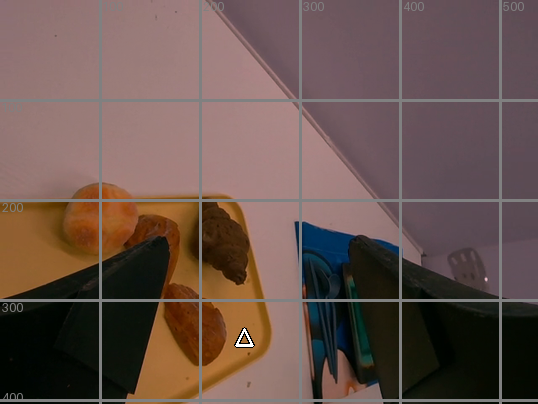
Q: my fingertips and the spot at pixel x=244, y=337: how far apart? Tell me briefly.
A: Distance from the fingertips to the spot at pixel x=244, y=337: 0.309m.
